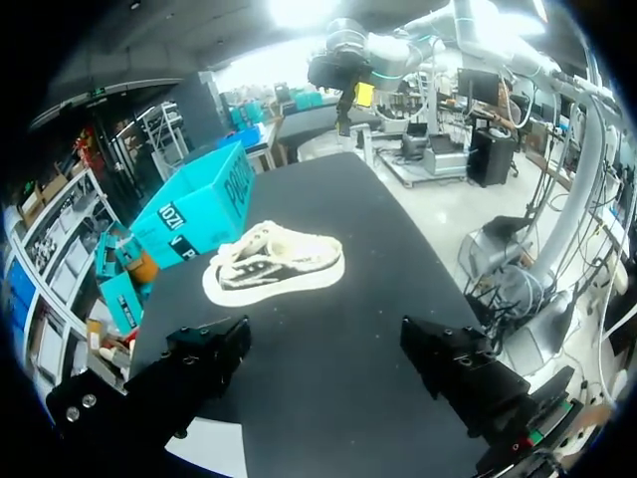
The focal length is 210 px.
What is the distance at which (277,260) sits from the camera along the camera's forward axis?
0.288m

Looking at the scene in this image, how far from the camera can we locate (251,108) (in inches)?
61.45

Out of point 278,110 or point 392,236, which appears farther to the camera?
point 278,110

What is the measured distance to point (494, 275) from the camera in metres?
0.762

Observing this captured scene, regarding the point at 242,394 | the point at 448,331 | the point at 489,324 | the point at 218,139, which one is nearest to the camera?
the point at 448,331

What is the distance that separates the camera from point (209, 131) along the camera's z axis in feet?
4.520

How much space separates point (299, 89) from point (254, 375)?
5.625 m

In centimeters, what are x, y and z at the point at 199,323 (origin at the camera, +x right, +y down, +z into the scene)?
(-23.5, 14.6, 32.6)

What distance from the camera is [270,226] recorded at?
13.04 inches

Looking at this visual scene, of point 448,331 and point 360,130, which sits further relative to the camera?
point 360,130

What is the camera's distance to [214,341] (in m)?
0.070

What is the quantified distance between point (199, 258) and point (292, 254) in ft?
0.934

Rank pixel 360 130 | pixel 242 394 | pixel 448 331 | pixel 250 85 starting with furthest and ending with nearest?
pixel 250 85
pixel 360 130
pixel 242 394
pixel 448 331

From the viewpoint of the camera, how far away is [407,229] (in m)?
0.399

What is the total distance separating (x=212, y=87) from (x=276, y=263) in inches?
70.74

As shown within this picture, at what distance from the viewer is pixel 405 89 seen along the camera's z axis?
2517 millimetres

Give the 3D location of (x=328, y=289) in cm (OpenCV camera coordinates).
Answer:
(0.7, 7.1, 33.8)

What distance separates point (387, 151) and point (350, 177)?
2.089 m

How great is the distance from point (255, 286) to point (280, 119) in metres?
2.214

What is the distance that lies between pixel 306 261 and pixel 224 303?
0.163 metres

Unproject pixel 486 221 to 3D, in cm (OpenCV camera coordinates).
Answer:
(130.8, -19.5, 133.2)

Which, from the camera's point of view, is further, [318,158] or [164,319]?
[318,158]

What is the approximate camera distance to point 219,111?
1302mm
